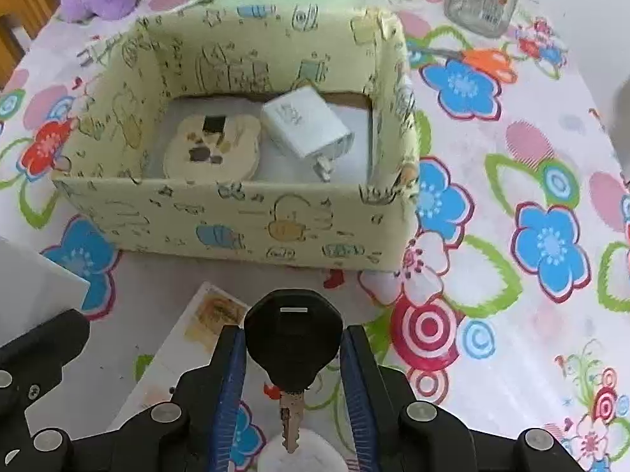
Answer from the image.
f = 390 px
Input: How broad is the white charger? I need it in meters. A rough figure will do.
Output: 0.06m
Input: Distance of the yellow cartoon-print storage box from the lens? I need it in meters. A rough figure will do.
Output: 0.27m
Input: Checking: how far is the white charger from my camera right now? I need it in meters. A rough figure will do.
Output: 0.27m
